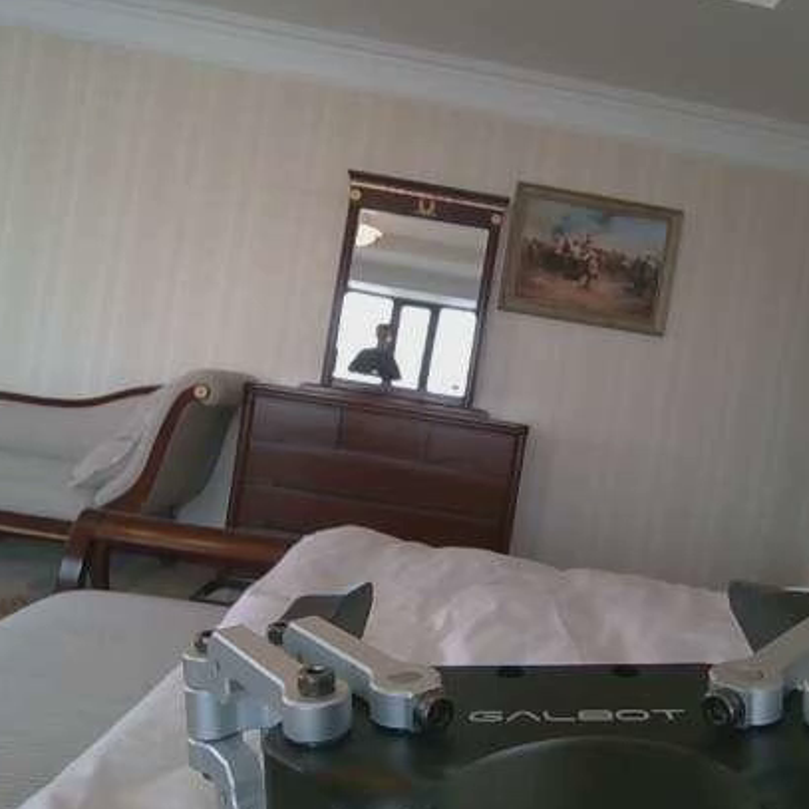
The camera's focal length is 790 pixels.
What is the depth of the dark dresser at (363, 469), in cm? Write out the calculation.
Actual size: about 113.9 cm
Edge pixels: (236, 452), (516, 490)
Size in the image = sqrt((516 - 236)^2 + (490 - 452)^2) = 283 px
Distance = focal length * actual size / size in the image = 790 * 113.9 / 283 = 318.0 cm
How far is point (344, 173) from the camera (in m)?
3.62
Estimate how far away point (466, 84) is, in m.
3.65
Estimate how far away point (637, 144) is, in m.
3.73
